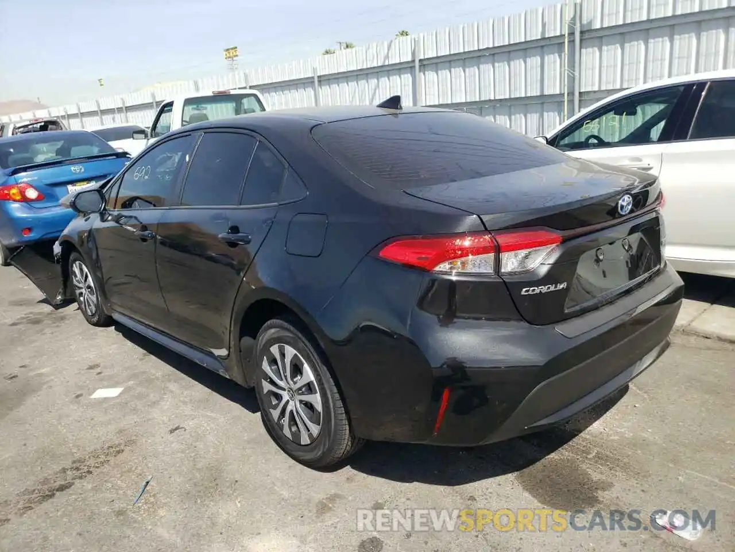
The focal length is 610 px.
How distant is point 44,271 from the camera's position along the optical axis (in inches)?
238

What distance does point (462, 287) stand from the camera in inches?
89.7

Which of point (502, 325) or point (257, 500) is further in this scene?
point (257, 500)

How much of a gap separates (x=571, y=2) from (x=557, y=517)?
8098 millimetres

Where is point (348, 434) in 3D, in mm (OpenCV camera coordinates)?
(-86, 706, 2725)

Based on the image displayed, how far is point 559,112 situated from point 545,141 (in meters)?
4.35

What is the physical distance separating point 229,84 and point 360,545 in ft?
54.0

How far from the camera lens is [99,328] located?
17.8 feet

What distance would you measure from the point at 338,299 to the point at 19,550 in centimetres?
173

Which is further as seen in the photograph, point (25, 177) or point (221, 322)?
point (25, 177)

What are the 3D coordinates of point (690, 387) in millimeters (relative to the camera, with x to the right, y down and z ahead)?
(1869, 646, 3545)

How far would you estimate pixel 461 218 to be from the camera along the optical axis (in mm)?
2311

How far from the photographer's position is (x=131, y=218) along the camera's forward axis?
4.14m

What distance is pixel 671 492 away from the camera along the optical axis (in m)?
2.63

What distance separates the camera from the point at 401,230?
94.7 inches

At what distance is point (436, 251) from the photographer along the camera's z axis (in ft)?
7.55

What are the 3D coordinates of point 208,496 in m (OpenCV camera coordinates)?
(-0.74, 1.03, 2.87)

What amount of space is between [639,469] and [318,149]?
2107mm

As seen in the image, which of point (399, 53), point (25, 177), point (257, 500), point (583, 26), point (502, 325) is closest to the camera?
point (502, 325)

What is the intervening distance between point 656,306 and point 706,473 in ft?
2.54

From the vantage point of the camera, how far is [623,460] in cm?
288

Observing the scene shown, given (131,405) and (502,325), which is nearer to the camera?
(502,325)

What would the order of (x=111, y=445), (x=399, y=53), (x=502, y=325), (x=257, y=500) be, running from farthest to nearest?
(x=399, y=53)
(x=111, y=445)
(x=257, y=500)
(x=502, y=325)
